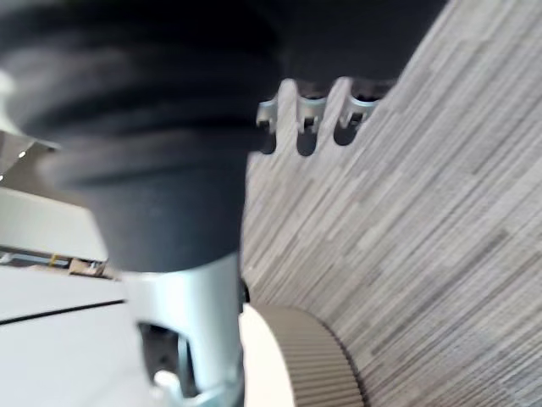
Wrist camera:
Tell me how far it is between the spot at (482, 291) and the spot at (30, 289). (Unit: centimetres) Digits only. 152.6
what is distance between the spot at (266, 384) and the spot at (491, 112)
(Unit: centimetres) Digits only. 77.2
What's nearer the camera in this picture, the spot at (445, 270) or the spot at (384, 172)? spot at (445, 270)
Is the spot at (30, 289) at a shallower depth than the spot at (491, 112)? no
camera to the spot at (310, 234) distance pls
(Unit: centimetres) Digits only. 92.1
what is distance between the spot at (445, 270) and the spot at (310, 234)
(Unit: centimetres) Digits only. 43.2
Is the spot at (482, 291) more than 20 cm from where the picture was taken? yes
